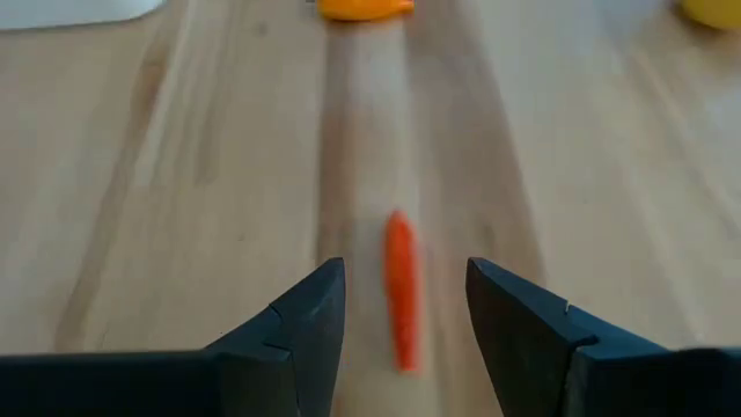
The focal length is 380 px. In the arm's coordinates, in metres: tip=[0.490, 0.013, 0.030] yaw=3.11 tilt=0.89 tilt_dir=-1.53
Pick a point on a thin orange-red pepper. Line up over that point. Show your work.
Thin orange-red pepper: at (400, 291)
Where the gripper would land: (413, 298)
Error right in the picture: about -0.005 m
Error up in the picture: about 0.003 m
Picture right, in the arm's axes = (cos(yaw), sin(yaw)) = (cos(3.11), sin(3.11)) = (-1.000, 0.032)
Picture up, in the arm's axes = (-sin(yaw), cos(yaw)) = (-0.032, -1.000)
Move = error right * picture right + error up * picture up = -0.005 * (-1.000, 0.032) + 0.003 * (-0.032, -1.000) = (0.005, -0.003) m
New position = tip + move = (0.490, 0.013) + (0.005, -0.003) = (0.495, 0.010) m
Distance to move = sqrt(0.005^2 + (-0.003)^2) = 0.006 m
Lined up before the move (within 0.02 m)? 0.006 < 0.02, so yes
